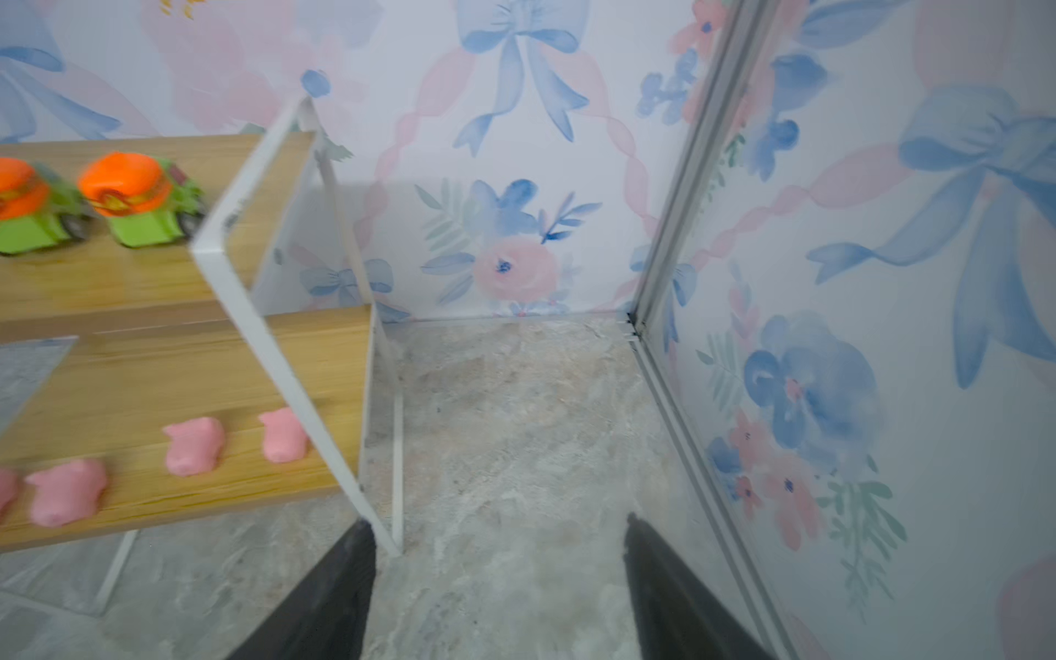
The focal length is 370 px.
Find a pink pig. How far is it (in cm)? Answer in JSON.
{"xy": [196, 436], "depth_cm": 27.4}
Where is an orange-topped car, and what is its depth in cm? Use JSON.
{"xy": [137, 188], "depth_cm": 15.7}
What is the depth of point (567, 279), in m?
0.64
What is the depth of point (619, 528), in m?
0.42
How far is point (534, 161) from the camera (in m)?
0.51
